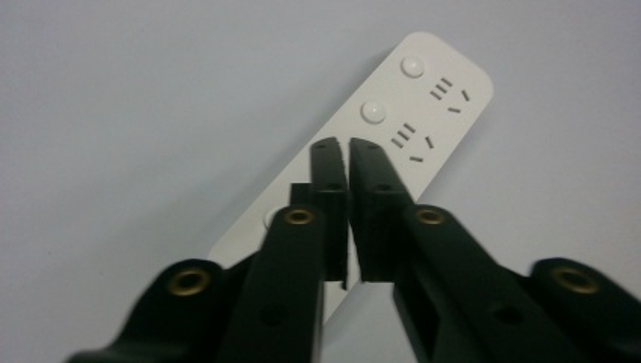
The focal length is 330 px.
[request] How far is the surface at <414, 279> from the surface at <278, 245>?
[reply] Approximately 3.0 centimeters.
[request] How far is the surface at <318, 271> from the surface at <52, 185>?
[reply] Approximately 21.0 centimeters.
[request] How far is the surface at <232, 201> from the surface at <535, 37>?
[reply] Approximately 26.9 centimeters.
